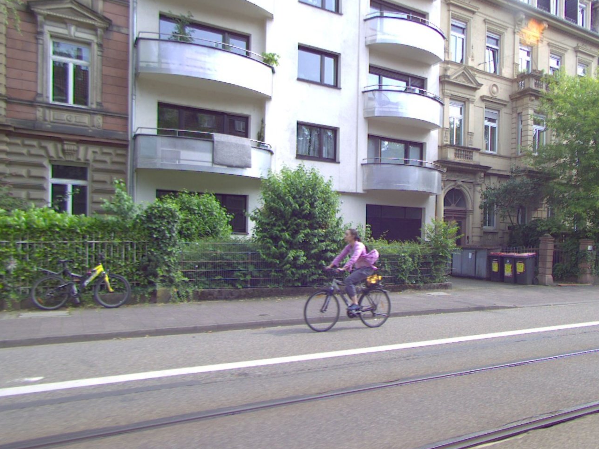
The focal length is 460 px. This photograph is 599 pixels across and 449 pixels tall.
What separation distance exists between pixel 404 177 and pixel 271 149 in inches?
223

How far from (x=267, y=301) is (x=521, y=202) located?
14.4 metres

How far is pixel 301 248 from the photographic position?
463 inches

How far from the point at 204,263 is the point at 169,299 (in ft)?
4.01

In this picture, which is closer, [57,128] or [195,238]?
[195,238]

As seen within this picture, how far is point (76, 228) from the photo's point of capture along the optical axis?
9726 mm

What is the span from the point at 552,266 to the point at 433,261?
7.42 m

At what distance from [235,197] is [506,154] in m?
14.1

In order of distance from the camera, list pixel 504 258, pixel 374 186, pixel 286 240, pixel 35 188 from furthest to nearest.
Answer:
pixel 374 186
pixel 504 258
pixel 35 188
pixel 286 240

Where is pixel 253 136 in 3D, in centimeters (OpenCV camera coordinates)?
(-166, -312, 1737)

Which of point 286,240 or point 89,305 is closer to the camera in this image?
point 89,305

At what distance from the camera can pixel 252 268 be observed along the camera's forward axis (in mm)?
11403

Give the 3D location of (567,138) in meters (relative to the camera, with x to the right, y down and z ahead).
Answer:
(10.56, -3.26, 17.49)

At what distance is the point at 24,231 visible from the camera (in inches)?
368

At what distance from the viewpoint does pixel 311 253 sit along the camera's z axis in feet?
39.7

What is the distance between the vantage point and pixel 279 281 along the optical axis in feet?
38.4

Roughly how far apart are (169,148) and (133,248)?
5612 millimetres

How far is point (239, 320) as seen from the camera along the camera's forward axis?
8.26m

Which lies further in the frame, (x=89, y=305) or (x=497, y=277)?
(x=497, y=277)

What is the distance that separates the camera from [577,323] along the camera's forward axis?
8199 millimetres

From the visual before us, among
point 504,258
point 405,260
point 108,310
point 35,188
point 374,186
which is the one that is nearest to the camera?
point 108,310

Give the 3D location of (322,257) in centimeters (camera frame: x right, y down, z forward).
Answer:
(62, 84, 1212)

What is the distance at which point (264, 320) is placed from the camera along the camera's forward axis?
27.6 feet
